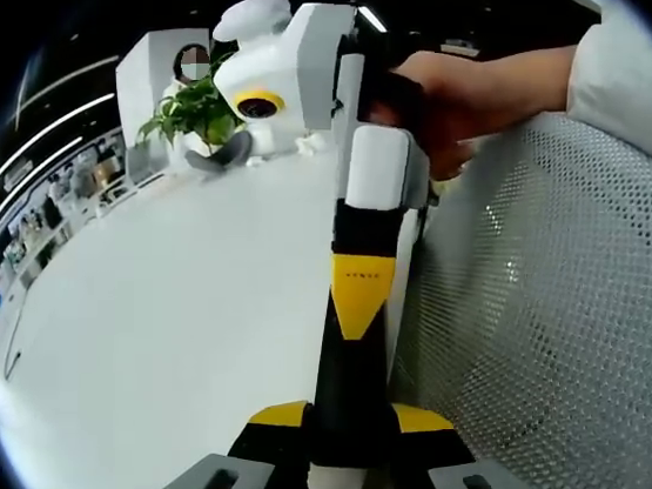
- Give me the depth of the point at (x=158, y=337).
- Estimated at 0.167 meters.
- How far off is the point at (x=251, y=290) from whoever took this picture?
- Depth: 0.202 meters.
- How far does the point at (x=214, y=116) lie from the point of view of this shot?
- Somewhere near 0.533 meters.
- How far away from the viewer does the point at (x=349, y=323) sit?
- 0.111 meters, roughly.
